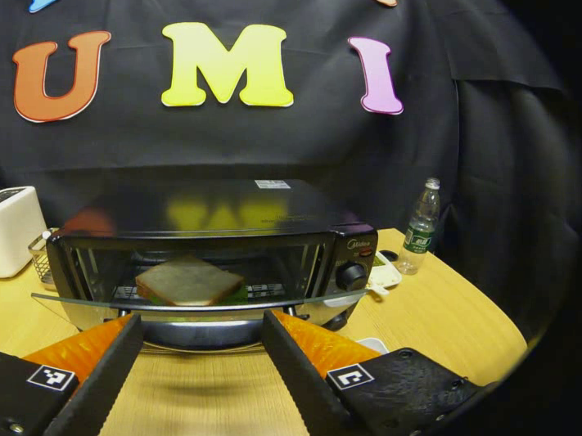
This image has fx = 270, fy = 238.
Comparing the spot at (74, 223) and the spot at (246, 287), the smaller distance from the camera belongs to the spot at (74, 223).
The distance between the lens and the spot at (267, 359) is 0.278 metres.
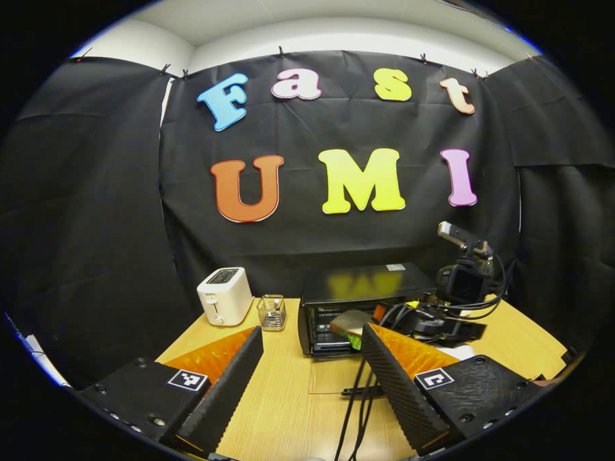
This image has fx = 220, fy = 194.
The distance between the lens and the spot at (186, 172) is 0.778 metres.
